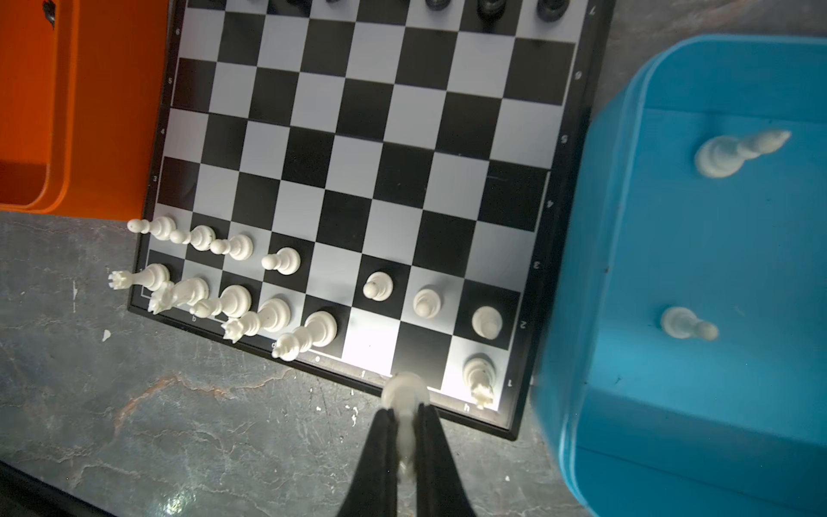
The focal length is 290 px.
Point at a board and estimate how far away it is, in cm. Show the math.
Position in the image: (371, 133)
Edge pixels: (155, 136), (566, 221)
Apparent span = sqrt((566 - 155)**2 + (221 - 136)**2) = 420 px
True span ~ 27.6 cm
Depth = focal length * true span / apparent span = 290 * 27.6 / 420 = 19.1 cm
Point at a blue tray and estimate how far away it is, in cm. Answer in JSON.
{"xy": [685, 426], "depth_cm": 15.9}
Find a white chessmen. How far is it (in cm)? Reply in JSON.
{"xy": [153, 275], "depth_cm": 19.7}
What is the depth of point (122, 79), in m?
0.196
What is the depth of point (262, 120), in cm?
19.0
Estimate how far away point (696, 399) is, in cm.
15.8
